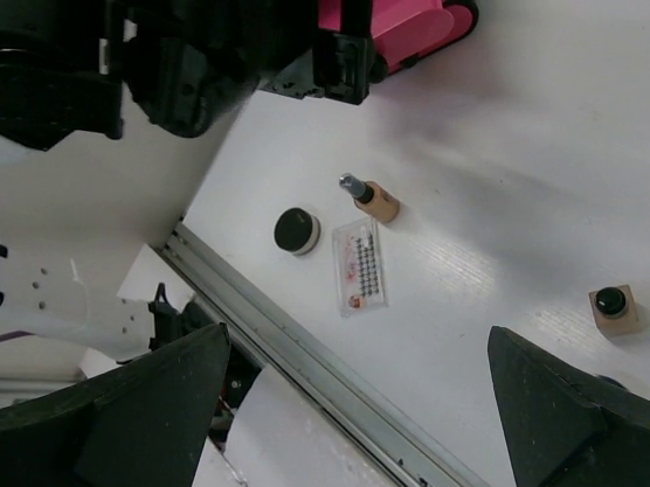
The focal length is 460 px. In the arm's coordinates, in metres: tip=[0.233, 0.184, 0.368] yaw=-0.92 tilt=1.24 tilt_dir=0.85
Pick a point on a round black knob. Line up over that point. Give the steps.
Round black knob: at (612, 298)
Going straight down, the gripper lands at: (559, 394)
Gap right in the image ≈ 0.063 m
Gap up in the image ≈ 0.064 m
Image right, in the arm's axes = (cos(yaw), sin(yaw)) = (cos(-0.92), sin(-0.92)) = (0.606, -0.796)
Image up, in the arm's axes = (-sin(yaw), cos(yaw)) = (0.796, 0.606)
Move = gap right * image right + gap up * image up = 0.063 * (0.606, -0.796) + 0.064 * (0.796, 0.606) = (0.089, -0.011) m
Target = tip + move = (0.233, 0.184) + (0.089, -0.011) = (0.322, 0.173) m
Distance to move = sqrt(0.089^2 + (-0.011)^2) = 0.090 m
Lined up already (within 0.02 m)? 0.090 >= 0.02, so no
